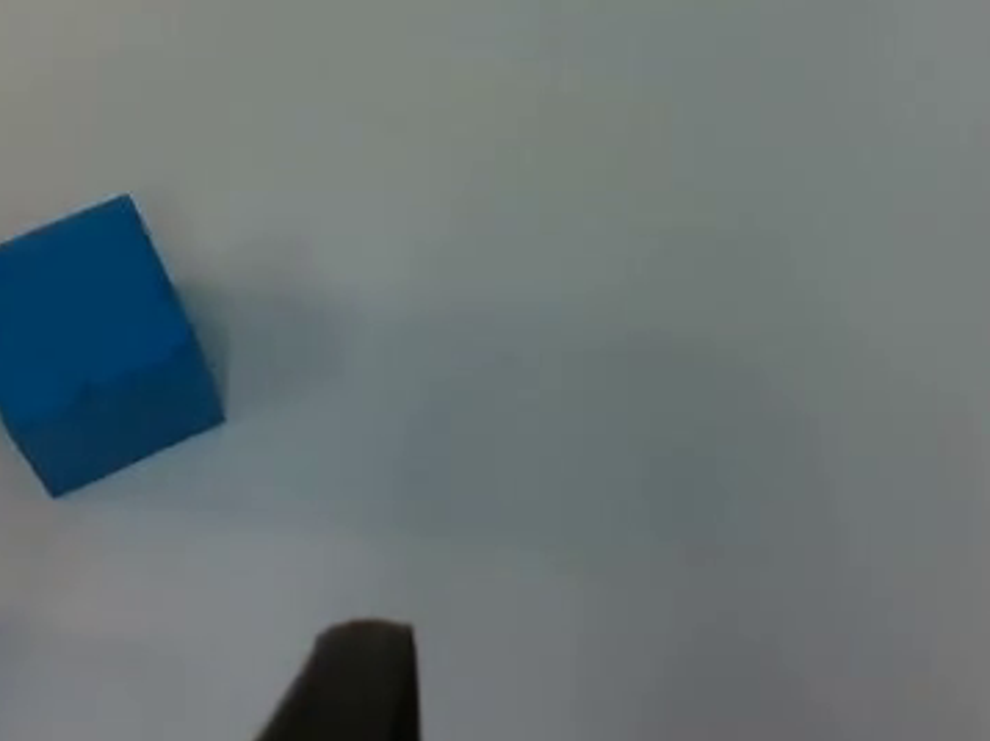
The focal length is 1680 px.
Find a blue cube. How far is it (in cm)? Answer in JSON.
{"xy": [87, 346], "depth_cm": 41.5}
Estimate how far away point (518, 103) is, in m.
0.518
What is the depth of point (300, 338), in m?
0.477
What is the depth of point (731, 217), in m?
0.497
